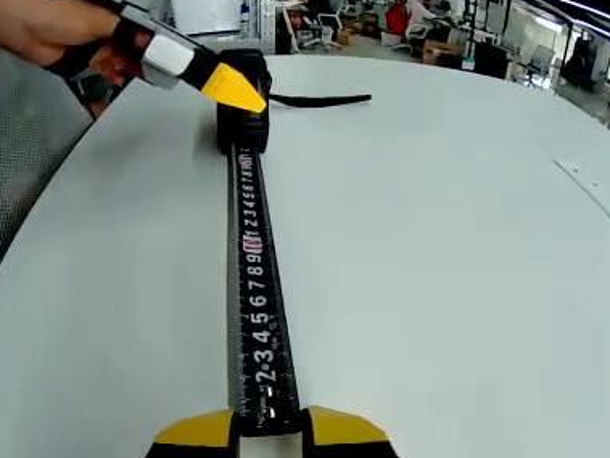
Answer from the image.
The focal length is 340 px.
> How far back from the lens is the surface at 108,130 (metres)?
0.337 m.
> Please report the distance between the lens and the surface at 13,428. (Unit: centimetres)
9.3 cm.
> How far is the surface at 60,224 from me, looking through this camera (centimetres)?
20.6 cm.
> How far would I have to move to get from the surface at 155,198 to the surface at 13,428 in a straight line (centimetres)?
18.4 cm.
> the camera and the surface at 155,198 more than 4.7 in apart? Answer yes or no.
Yes.
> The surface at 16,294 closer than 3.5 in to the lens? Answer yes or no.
No.
